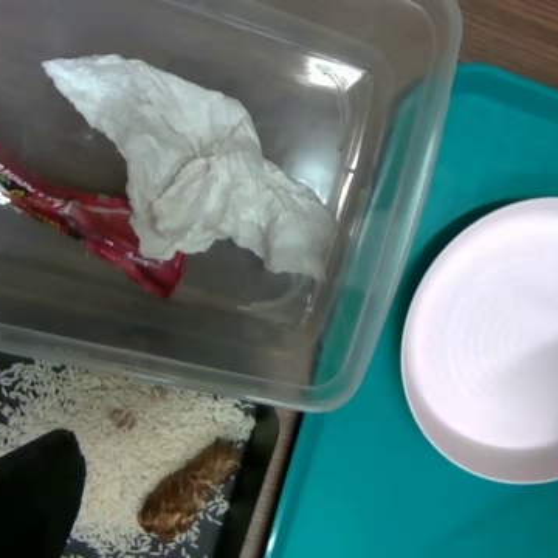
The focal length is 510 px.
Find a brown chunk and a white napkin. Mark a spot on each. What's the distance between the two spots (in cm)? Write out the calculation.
Brown chunk: pixel (177, 498), depth ~ 30.2 cm
White napkin: pixel (211, 194), depth ~ 26.6 cm
Offset across the image ~ 17.9 cm
Depth offset = 30.2 - 26.6 = 3.6 cm
Total distance = sqrt(offset across the image**2 + depth offset**2) = sqrt(17.9**2 + 3.6**2) = 18.3 cm
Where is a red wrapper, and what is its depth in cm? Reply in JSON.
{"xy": [87, 216], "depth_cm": 25.3}
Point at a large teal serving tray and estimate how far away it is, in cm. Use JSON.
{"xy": [380, 501], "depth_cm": 34.5}
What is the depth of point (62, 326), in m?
0.289
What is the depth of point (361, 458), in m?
0.338
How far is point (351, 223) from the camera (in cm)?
30.5
